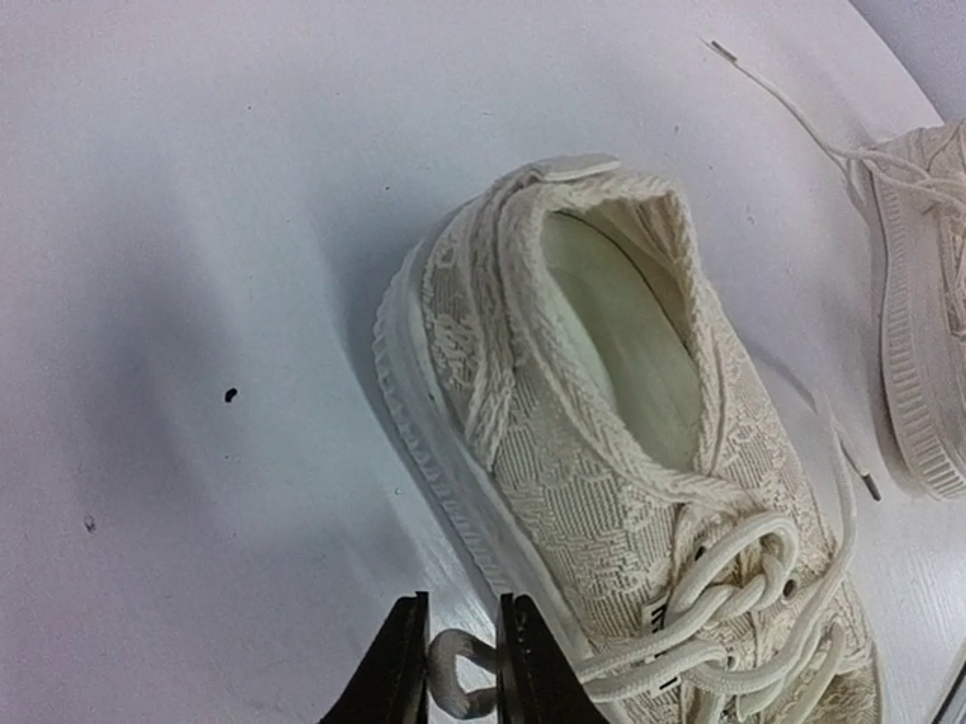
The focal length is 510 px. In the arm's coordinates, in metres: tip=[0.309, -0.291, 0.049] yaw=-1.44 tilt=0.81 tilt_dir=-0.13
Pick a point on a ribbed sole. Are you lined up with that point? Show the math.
Ribbed sole: pixel (900, 320)
Where the gripper would land if lowered straight down: (429, 585)
Error right in the image: about 0.233 m
Error up in the image: about 0.097 m
Image right, in the arm's axes = (cos(yaw), sin(yaw)) = (cos(-1.44), sin(-1.44)) = (0.130, -0.991)
Image up, in the arm's axes = (-sin(yaw), cos(yaw)) = (0.991, 0.130)
Move = error right * image right + error up * image up = 0.233 * (0.130, -0.991) + 0.097 * (0.991, 0.130) = (0.126, -0.218) m
New position = tip + move = (0.309, -0.291) + (0.126, -0.218) = (0.435, -0.509) m
Distance to move = sqrt(0.126^2 + (-0.218)^2) = 0.252 m
Lined up (within 0.02 m)? 0.252 >= 0.02, so no
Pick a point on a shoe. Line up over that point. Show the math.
Shoe: pixel (584, 415)
Where the gripper would land if lowered straight down: (429, 585)
Error right in the image: about 0.014 m
Error up in the image: about 0.037 m
Image right, in the arm's axes = (cos(yaw), sin(yaw)) = (cos(-1.44), sin(-1.44)) = (0.130, -0.991)
Image up, in the arm's axes = (-sin(yaw), cos(yaw)) = (0.991, 0.130)
Move = error right * image right + error up * image up = 0.014 * (0.130, -0.991) + 0.037 * (0.991, 0.130) = (0.038, -0.009) m
New position = tip + move = (0.309, -0.291) + (0.038, -0.009) = (0.347, -0.300) m
Distance to move = sqrt(0.038^2 + (-0.009)^2) = 0.039 m
Lined up to begin with (within 0.02 m)? 0.039 >= 0.02, so no
